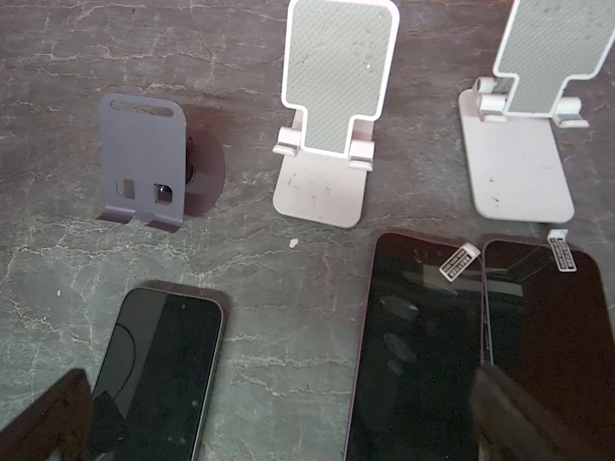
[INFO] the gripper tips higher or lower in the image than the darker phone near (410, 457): Higher
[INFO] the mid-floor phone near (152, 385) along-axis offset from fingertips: 9 centimeters
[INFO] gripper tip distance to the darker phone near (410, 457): 17 centimeters
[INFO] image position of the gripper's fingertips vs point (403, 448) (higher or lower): Higher
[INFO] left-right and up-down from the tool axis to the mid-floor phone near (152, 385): Left: 8 centimeters, down: 13 centimeters
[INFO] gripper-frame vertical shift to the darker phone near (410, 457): Down: 14 centimeters
